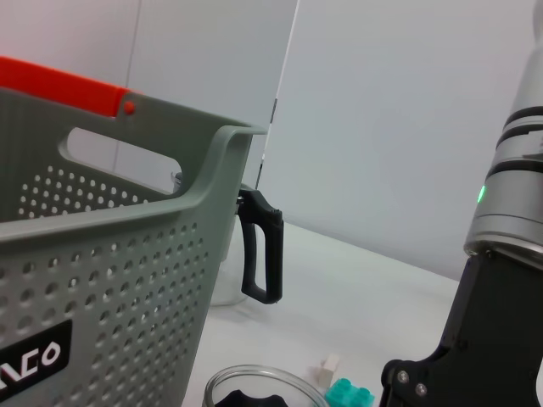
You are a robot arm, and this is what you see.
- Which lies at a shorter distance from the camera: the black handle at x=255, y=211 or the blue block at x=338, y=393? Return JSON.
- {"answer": "blue block"}
